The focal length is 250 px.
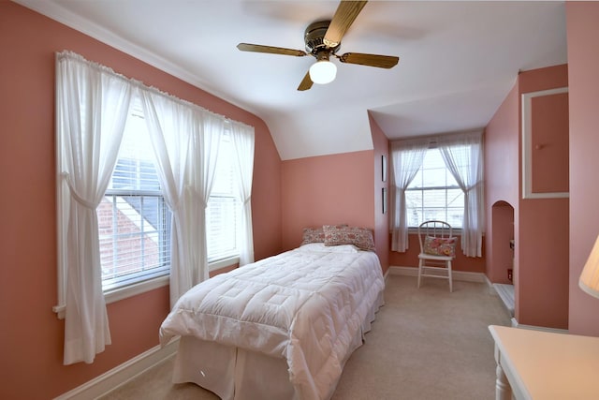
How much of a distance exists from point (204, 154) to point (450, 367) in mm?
2877

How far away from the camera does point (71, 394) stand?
162 cm

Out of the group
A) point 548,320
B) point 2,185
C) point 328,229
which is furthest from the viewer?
point 328,229

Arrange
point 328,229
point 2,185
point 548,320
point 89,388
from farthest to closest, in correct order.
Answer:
1. point 328,229
2. point 548,320
3. point 89,388
4. point 2,185

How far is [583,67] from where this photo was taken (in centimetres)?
137

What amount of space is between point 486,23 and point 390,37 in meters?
0.62

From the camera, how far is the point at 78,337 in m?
1.61

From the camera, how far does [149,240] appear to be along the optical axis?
2.22 metres

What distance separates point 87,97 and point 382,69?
2329 mm

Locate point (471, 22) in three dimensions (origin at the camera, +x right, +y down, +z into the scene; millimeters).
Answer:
(1172, -1214, 1709)

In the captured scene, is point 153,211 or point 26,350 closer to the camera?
point 26,350

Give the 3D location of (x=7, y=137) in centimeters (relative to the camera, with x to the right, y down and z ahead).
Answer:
(-165, -35, 141)

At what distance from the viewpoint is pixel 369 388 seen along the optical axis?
5.77 feet

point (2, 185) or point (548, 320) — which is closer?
point (2, 185)

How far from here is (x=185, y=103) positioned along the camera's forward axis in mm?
2389

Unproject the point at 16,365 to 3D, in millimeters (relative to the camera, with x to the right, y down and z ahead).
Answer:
(-1593, 932, 1409)

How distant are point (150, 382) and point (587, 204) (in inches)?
119

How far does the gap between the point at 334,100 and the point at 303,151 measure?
41.3 inches

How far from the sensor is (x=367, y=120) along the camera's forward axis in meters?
3.30

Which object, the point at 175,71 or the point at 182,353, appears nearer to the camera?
the point at 182,353

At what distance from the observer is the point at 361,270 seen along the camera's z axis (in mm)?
2480

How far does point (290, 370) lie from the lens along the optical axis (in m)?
1.31

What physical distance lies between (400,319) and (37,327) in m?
3.02
